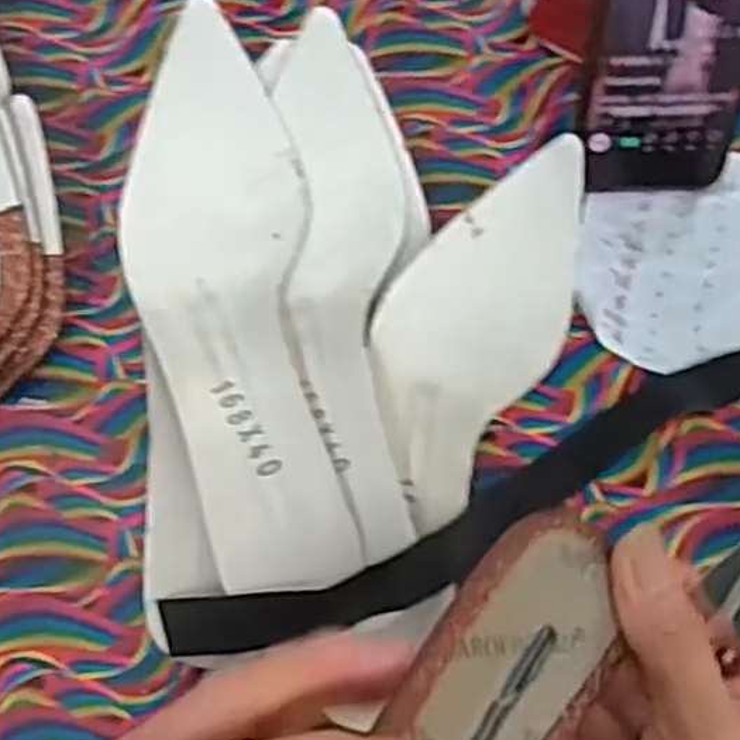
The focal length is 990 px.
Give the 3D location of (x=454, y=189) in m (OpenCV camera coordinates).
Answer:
(0.041, -0.090, 0.503)

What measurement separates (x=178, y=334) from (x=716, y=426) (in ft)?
0.803

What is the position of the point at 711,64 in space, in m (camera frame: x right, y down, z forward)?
(0.153, -0.138, 0.465)

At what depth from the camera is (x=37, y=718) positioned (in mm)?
374

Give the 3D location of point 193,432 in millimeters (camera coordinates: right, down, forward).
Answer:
(-67, 24, 371)

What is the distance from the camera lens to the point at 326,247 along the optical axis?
1.414ft

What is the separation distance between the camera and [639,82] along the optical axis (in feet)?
1.531

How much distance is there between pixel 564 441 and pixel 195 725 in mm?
236

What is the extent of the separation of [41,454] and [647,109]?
0.319m

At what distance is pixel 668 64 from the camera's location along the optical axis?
0.463m

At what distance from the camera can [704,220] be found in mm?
498

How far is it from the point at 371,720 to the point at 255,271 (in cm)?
21.7

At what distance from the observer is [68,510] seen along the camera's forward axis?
1.352 ft

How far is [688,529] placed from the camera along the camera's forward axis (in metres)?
0.433

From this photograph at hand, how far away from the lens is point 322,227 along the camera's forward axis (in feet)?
1.419

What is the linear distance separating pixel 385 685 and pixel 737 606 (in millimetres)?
122

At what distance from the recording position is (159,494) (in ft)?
1.206
